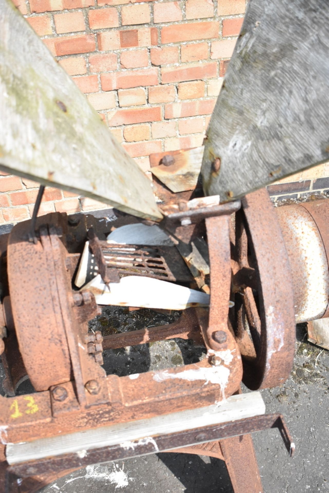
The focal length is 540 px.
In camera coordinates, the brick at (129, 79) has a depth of 2.21 m.
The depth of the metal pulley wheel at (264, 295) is 1.22 m.
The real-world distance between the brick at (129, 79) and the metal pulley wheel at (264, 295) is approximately 1.32 m.
